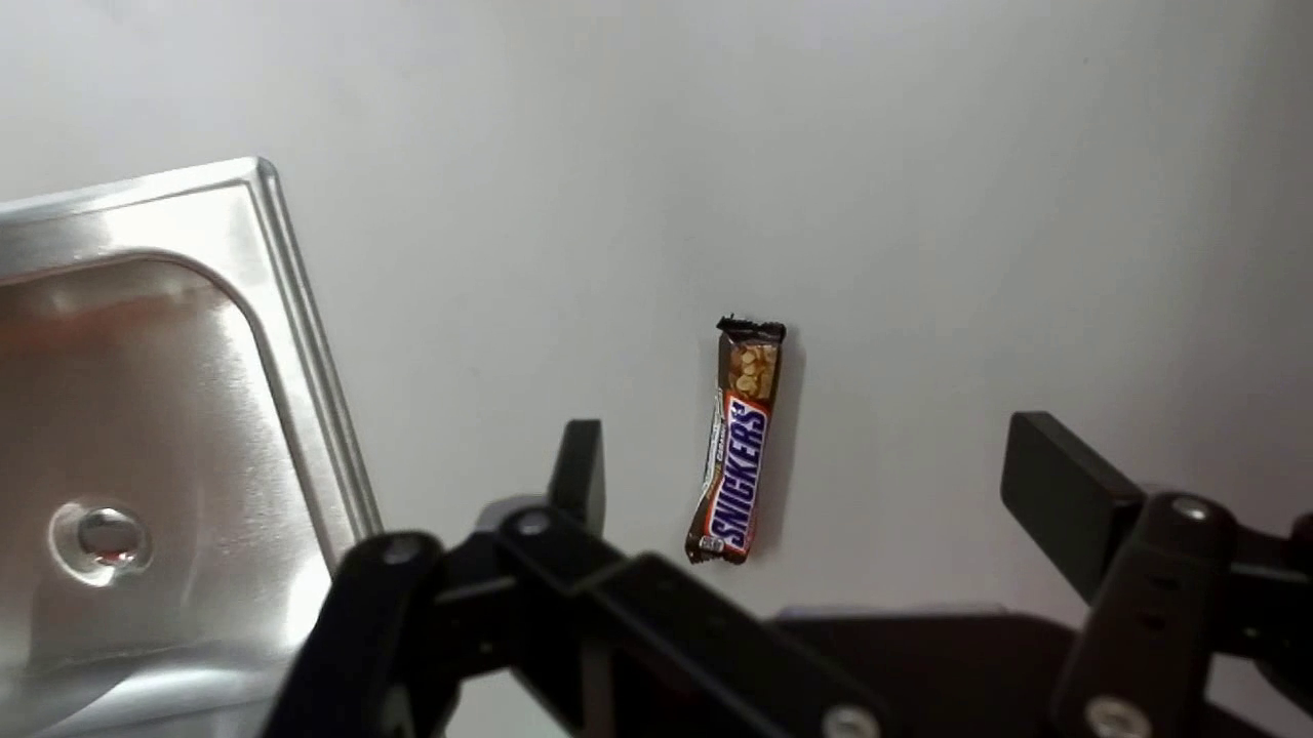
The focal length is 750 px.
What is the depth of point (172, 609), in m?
0.410
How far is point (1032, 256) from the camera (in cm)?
37.3
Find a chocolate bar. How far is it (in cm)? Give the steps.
Location: (722, 529)
Edges: (718, 558), (752, 321)
Size in pixels = √((752 − 718)² + (558 − 321)²) = 239 px
True size ≈ 12.3 cm
Distance = focal length × true size ÷ size in pixels = 750 × 12.3 ÷ 239 = 38.6 cm
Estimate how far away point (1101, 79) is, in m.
0.353
